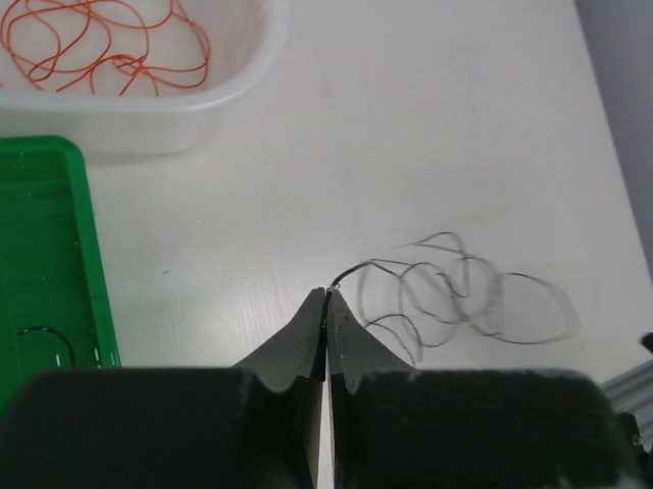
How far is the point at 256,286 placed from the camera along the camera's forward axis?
15.44 inches

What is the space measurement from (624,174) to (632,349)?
0.315 m

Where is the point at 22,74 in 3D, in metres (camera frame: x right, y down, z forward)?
(-0.262, -0.151, 0.339)

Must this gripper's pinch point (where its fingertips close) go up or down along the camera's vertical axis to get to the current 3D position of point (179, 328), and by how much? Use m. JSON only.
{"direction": "down", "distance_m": 0.053}

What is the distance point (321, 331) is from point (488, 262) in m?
0.458

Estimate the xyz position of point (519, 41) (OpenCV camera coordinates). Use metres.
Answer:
(0.293, -0.322, 0.608)

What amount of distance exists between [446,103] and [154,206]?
0.387 meters

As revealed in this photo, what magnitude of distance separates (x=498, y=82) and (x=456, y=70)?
76mm

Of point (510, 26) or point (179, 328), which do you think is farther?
point (510, 26)

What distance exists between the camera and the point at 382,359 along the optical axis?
8.2cm

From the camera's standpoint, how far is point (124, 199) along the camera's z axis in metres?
0.359

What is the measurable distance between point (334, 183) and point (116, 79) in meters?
0.233

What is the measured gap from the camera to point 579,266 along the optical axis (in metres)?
0.579

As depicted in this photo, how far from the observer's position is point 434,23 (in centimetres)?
54.3

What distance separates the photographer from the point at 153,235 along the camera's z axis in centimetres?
36.4

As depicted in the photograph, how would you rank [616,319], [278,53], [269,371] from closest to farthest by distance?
1. [269,371]
2. [278,53]
3. [616,319]

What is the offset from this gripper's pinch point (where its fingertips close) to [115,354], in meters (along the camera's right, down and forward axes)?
(-0.153, 0.058, 0.138)

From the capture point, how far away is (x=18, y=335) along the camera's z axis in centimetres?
31.4

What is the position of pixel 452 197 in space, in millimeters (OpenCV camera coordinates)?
(156, -68, 505)

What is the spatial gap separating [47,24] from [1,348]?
0.281 metres

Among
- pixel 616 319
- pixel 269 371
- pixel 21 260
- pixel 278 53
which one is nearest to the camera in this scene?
pixel 269 371

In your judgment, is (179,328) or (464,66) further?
(464,66)

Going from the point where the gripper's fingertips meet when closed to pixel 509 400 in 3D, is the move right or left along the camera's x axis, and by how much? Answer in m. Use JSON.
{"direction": "right", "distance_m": 0.016}

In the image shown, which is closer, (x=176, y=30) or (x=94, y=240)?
(x=94, y=240)

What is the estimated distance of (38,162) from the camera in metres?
0.301

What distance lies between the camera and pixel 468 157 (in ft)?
1.729

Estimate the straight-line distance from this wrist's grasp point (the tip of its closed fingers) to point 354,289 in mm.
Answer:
286
